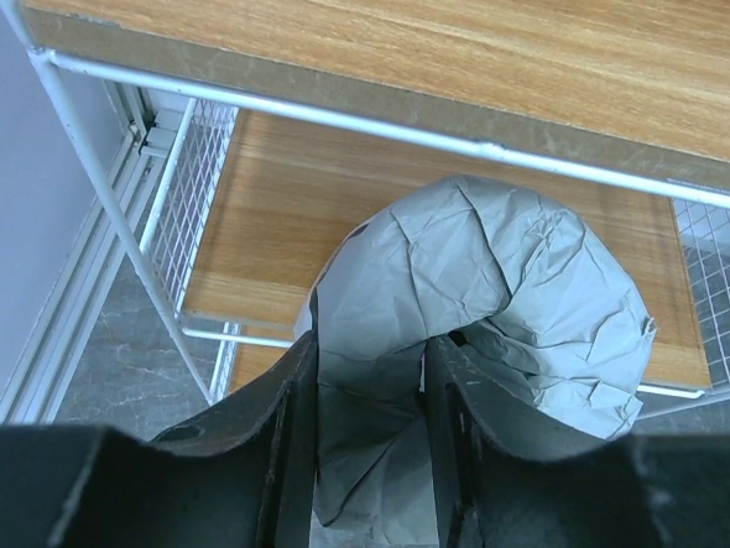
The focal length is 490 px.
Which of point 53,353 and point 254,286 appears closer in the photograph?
point 254,286

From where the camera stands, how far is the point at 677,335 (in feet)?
0.896

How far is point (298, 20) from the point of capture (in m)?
0.100

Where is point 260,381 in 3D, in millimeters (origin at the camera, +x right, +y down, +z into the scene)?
(-22, 22, 101)

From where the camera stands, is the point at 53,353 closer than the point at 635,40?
No

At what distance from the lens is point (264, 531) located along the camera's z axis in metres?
0.071

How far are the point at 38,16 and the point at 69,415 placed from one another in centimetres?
43.2

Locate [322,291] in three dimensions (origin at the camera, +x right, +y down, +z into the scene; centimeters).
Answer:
(-1.2, 0.5, 13.8)

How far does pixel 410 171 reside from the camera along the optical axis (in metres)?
0.292

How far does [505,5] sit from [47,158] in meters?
0.456

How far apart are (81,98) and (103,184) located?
412 mm

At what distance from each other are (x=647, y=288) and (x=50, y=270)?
51.2cm

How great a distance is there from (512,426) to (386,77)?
2.77 inches

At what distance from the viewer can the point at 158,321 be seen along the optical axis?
47.8cm

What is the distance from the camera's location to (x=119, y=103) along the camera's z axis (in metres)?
0.540

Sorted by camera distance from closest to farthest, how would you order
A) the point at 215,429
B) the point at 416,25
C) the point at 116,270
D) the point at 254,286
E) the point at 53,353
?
the point at 215,429, the point at 416,25, the point at 254,286, the point at 53,353, the point at 116,270

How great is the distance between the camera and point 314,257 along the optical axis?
0.257 meters

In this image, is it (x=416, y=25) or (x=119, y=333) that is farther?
(x=119, y=333)

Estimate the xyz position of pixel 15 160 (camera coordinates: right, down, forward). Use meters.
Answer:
(-0.283, -0.092, 0.398)

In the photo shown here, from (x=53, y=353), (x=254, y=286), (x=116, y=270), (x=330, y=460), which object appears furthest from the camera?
(x=116, y=270)

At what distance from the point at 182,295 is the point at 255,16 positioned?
0.167 m

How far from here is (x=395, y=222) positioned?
0.424 ft

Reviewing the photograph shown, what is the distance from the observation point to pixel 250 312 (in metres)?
0.241
